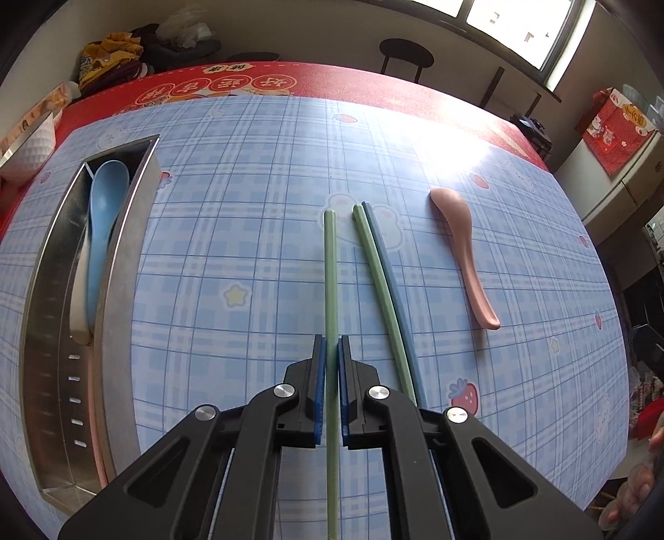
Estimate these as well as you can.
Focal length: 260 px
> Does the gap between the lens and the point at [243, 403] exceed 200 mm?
No.
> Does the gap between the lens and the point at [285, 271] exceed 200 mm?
No.
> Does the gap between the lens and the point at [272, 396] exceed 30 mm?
Yes.
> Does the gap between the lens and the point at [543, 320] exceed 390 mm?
No.
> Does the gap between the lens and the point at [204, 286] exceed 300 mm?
No.
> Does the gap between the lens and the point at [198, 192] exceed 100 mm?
Yes.
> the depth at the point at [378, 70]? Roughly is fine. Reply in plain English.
The point at [378, 70] lies at roughly 878 mm from the camera.
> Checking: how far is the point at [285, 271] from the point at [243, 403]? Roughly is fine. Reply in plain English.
From the point at [285, 271] to the point at [243, 403] it is 86 mm.
